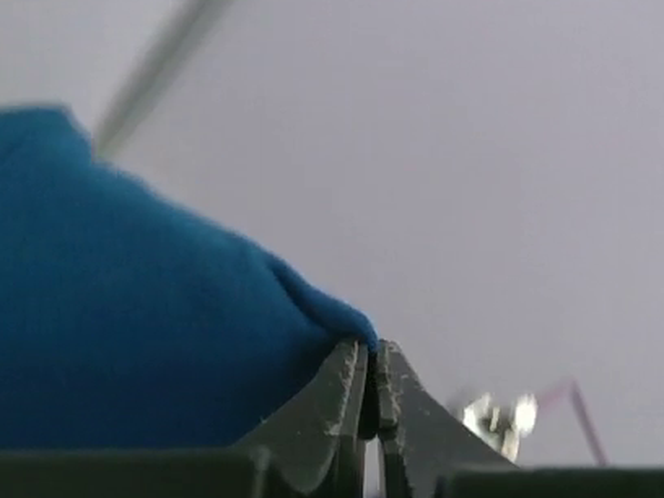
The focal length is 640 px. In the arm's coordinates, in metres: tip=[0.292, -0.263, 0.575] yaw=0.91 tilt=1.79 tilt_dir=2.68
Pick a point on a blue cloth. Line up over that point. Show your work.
Blue cloth: at (46, 306)
Spot straight below the gripper: (371, 350)
Gap right in the picture ~ -0.062 m
Gap up in the picture ~ 0.028 m
Picture right, in the arm's axes = (cos(yaw), sin(yaw)) = (cos(0.91), sin(0.91)) = (0.614, 0.790)
Picture up, in the arm's axes = (-sin(yaw), cos(yaw)) = (-0.790, 0.614)
Move = gap right * picture right + gap up * picture up = -0.062 * (0.614, 0.790) + 0.028 * (-0.790, 0.614) = (-0.060, -0.032) m
Target = tip + move = (0.292, -0.263) + (-0.060, -0.032) = (0.232, -0.295) m
Distance to move = sqrt((-0.060)**2 + (-0.032)**2) = 0.068 m
Lined up before the move (within 0.02 m)? 0.068 >= 0.02, so no
